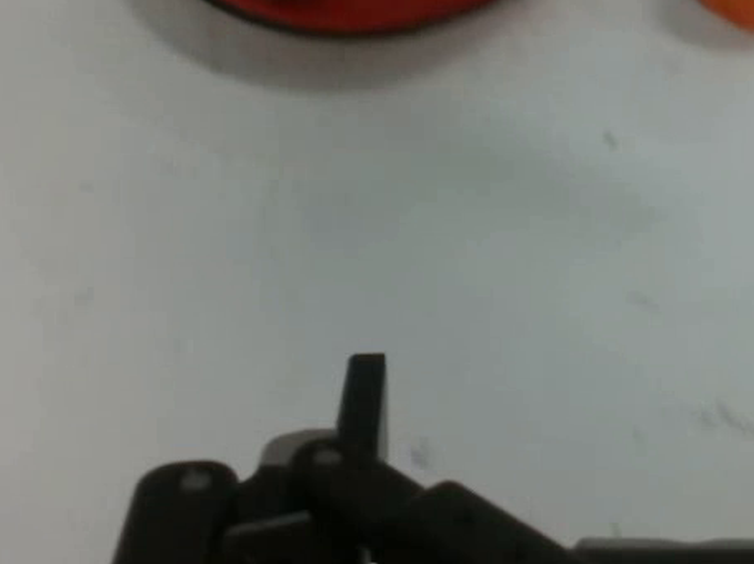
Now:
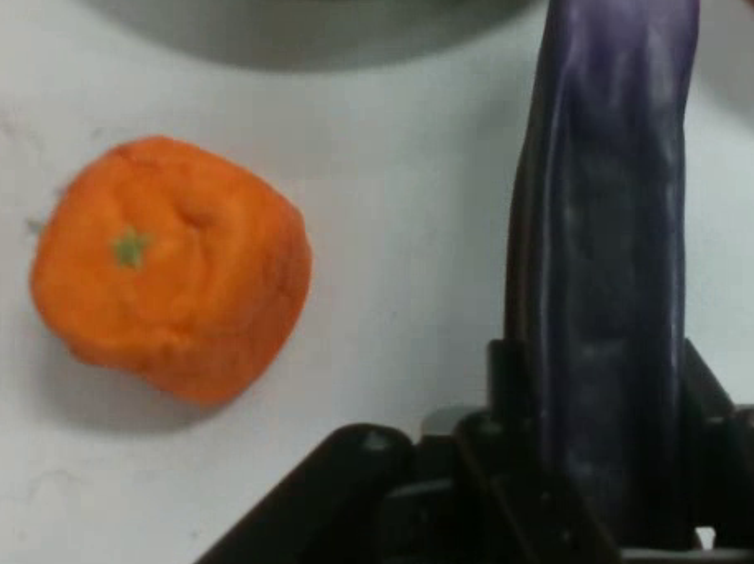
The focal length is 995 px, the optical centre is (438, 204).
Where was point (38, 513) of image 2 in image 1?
[644, 56]
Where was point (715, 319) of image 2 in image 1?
out of view
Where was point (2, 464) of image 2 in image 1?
[625, 28]
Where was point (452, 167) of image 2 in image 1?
out of view
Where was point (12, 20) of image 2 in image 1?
out of view
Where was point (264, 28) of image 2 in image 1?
out of view
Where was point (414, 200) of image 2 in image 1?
out of view
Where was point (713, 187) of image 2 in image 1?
out of view
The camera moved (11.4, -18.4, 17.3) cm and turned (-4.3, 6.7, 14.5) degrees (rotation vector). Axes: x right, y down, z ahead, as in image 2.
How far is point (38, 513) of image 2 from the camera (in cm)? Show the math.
Match in image 1: (644, 56)
Lens distortion: small
Without the rotation = (644, 56) rotated by (4.3, -6.7, -14.5) degrees = (476, -50)
Disparity in y = -50 − 513 = -563 px
Pixels from centre = -50 − 204 = -254 px
Depth = (focal length × move down − pixels from centre × move ahead) / disparity = (995 × (-18.4) − (-254) × 17.3) / (-563) = (-18308 − (-4394.2)) / (-563) = -13913.8 / (-563) = 24.7 cm
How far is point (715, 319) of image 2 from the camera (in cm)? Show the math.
Match in image 1: out of view, so can't triangulate
Depth by eye ≈ 26.1 cm
